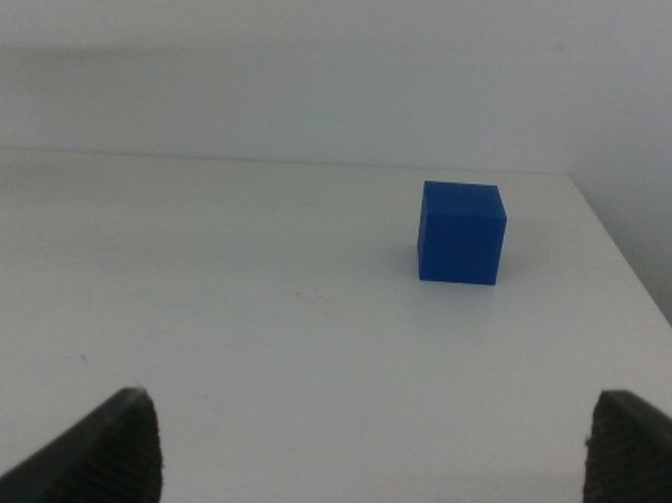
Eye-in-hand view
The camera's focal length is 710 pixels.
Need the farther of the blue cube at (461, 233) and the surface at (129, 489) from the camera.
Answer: blue cube at (461, 233)
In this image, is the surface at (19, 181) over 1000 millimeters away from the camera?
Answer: no
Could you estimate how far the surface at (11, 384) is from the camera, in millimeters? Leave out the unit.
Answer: 363
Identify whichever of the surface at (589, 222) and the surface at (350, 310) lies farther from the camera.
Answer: surface at (589, 222)
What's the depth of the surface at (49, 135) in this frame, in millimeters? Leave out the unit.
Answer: 644
